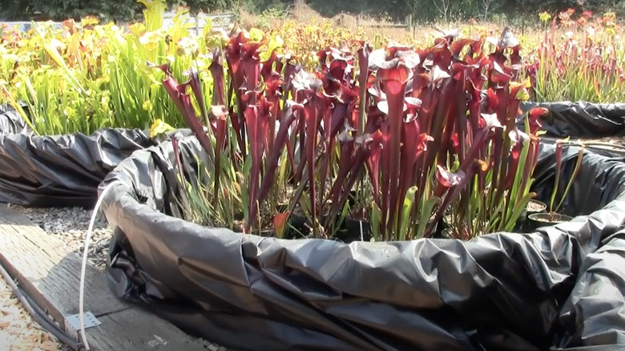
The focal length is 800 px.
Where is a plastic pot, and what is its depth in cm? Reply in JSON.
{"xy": [544, 220], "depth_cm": 252.3}
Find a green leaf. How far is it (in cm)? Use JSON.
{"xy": [406, 211], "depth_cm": 225.6}
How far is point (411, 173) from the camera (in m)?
2.279
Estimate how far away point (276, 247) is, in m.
2.074
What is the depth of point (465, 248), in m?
2.022
